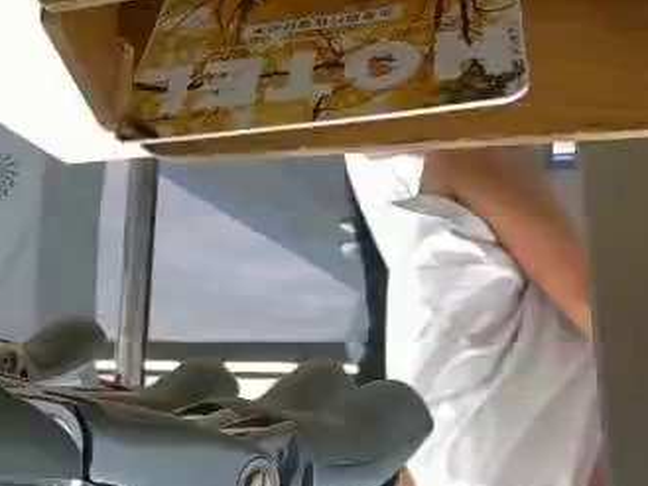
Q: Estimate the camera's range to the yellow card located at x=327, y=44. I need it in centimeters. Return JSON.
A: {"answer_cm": 11.6}
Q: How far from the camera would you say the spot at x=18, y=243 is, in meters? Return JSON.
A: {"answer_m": 1.379}
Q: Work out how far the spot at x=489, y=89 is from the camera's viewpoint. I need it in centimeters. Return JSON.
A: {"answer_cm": 10.2}
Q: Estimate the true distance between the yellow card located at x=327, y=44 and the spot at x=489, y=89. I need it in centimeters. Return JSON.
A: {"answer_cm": 2.5}
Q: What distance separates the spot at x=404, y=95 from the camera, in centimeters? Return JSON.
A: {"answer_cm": 10.5}
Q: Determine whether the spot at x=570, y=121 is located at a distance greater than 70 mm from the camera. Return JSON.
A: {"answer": true}
